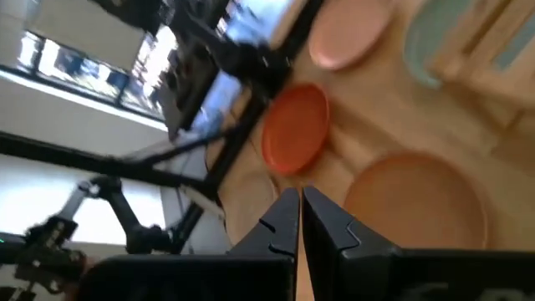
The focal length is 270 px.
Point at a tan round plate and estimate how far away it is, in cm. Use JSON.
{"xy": [413, 199], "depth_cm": 36.6}
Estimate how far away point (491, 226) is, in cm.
29.6
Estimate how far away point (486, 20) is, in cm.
19.9
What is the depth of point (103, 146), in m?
3.02
